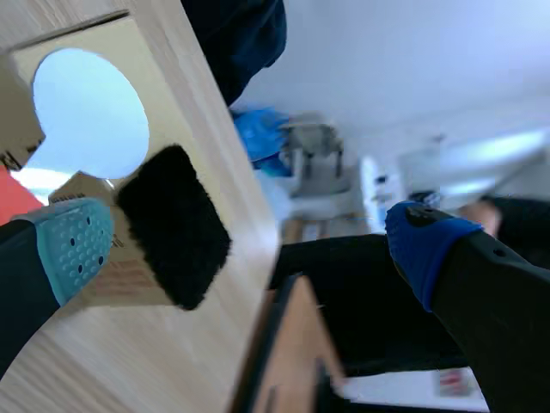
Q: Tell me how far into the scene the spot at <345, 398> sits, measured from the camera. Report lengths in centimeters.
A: about 75.9 cm
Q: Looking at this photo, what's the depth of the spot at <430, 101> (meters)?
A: about 2.034 m
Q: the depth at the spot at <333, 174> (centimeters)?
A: about 260.9 cm
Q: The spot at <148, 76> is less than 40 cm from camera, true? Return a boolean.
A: true
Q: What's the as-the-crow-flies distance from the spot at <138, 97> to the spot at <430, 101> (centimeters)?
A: about 215.1 cm
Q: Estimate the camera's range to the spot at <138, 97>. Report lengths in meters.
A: about 0.217 m
